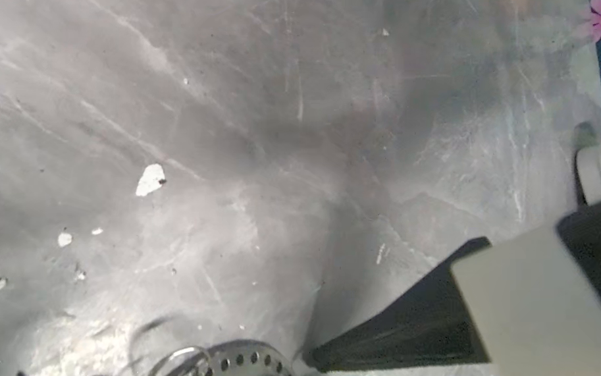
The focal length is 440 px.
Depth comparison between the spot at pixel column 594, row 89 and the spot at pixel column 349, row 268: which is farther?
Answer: spot at pixel column 594, row 89
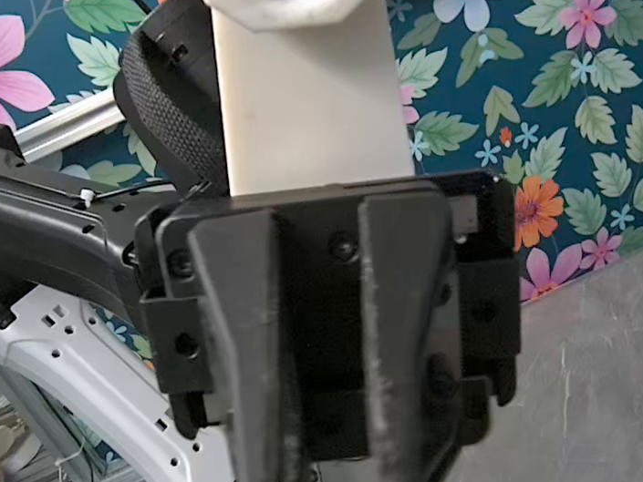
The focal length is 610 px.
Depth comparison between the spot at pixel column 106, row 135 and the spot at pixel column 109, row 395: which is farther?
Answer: spot at pixel column 106, row 135
